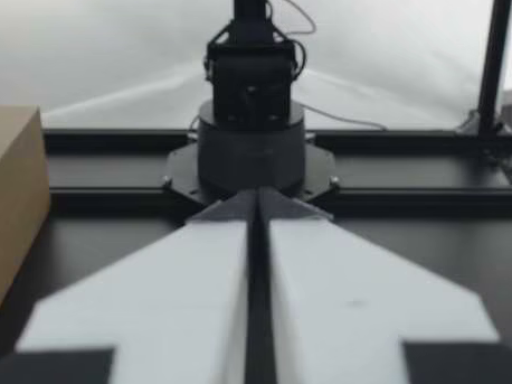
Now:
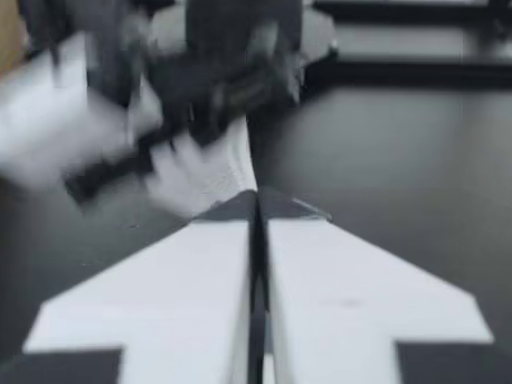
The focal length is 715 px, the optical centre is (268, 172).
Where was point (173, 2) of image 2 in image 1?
[186, 140]
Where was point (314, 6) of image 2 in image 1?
[316, 142]
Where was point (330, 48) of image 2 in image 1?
[331, 182]
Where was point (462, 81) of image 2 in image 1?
[456, 210]
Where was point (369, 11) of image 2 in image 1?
[368, 144]
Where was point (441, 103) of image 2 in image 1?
[436, 233]
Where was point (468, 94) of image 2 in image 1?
[462, 223]
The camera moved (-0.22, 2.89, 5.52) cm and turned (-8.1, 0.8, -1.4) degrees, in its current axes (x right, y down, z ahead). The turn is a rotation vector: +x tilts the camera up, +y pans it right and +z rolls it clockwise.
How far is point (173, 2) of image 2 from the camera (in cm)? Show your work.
In image 1: (186, 140)
Lens distortion: small
Corrected for the turn = (186, 140) rotated by (8.1, -0.8, 1.4) degrees = (176, 35)
Shift in y = 35 - 2 = 33 px
Pixels from centre = 35 - 172 = -137 px
Depth = (focal length × move down - pixels from centre × move ahead) / shift = (715 × 2.89 - (-137) × 5.52) / 33 = (2066.35 - (-756.24)) / 33 = 2822.59 / 33 = 85.5 cm
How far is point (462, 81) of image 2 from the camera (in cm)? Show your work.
In image 1: (456, 210)
Lens distortion: small
Corrected for the turn = (456, 210) rotated by (8.1, -0.8, 1.4) degrees = (446, 113)
Shift in y = 113 - 81 = 32 px
Pixels from centre = 113 - 172 = -59 px
Depth = (focal length × move down - pixels from centre × move ahead) / shift = (715 × 2.89 - (-59) × 5.52) / 32 = (2066.35 - (-325.68)) / 32 = 2392.03 / 32 = 74.8 cm
